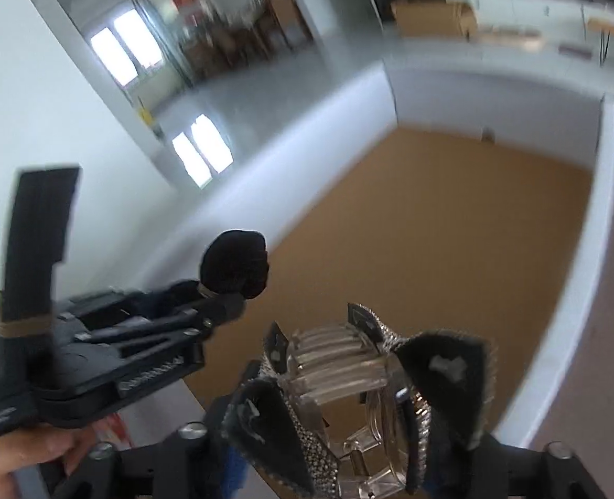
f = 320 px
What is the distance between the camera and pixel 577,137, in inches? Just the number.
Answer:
9.3
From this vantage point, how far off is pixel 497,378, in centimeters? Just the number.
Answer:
18.2
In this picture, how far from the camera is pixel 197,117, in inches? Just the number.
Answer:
122.3
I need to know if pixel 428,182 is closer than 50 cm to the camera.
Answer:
yes
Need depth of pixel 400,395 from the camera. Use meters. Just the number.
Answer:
0.076
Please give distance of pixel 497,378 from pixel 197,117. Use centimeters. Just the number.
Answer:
353.7
